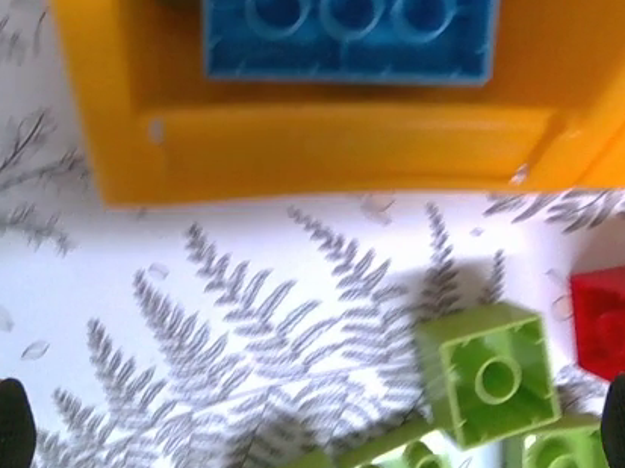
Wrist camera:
<question>Is the horizontal gap from the square lime green brick at (489,373) to the right edge bigger than half the image width?
1) yes
2) no</question>
<answer>2</answer>
<question>In a mirrored copy of this image, which would be further left, the square lime green brick at (489,373) or the long blue brick at (345,6)?
1) the long blue brick
2) the square lime green brick</question>
<answer>2</answer>
<question>In standard image coordinates, where y grows downward, which of the long blue brick at (345,6) or the square lime green brick at (489,373) has the larger y value?
1) the long blue brick
2) the square lime green brick</question>
<answer>2</answer>
